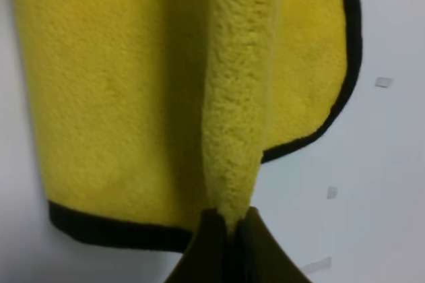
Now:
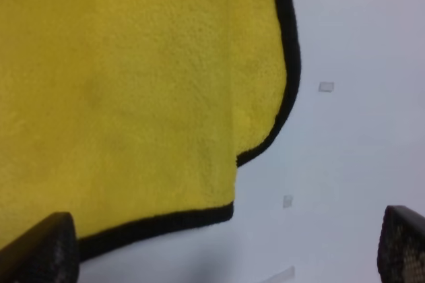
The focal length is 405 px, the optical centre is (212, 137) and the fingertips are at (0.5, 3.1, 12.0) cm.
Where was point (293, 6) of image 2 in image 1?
out of view
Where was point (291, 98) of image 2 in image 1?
[348, 90]
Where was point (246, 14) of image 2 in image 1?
[314, 3]
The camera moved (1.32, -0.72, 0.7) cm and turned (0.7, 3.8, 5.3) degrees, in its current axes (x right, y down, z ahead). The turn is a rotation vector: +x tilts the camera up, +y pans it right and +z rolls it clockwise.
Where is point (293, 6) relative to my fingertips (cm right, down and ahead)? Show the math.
Match in image 1: out of view, so can't triangulate
Estimated depth ≈ 19.7 cm
Right of the camera = (x - centre x) · depth / focal length = (293 - 212) · 19.7 / 405 = 3.9 cm
Down from the camera = (y - centre y) · depth / focal length = (6 - 137) · 19.7 / 405 = -6.4 cm
Offset = (right, down, depth) - fingertips = (3.9, -6.4, 19.7) - (0.5, 3.1, 12.0) = (3.4, -9.5, 7.7) cm
Is that point where the fingertips would close? no
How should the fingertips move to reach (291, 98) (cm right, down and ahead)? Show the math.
Match in image 1: (348, 90)
Lens distortion: small
With the camera's turn undone = (348, 90) rotated by (-0.7, -3.8, -5.3) degrees = (314, 85)
Disparity in x = 314 - 291 = 23 px
Pixels from centre = 314 - 212 = 102 px
Depth = (focal length · move right - pixels from centre · move ahead) / disparity = (405 · 1.32 - 102 · 0.7) / 23 = (534.6 - 71.4) / 23 = 463.2 / 23 = 20.1 cm
Right of the camera = (x - centre x) · depth / focal length = (291 - 212) · 20.1 / 405 = 3.9 cm
Down from the camera = (y - centre y) · depth / focal length = (98 - 137) · 20.1 / 405 = -1.9 cm
Offset = (right, down, depth) - fingertips = (3.9, -1.9, 20.1) - (0.5, 3.1, 12.0) = (3.4, -5.0, 8.1) cm
Is that point where the fingertips would close? no
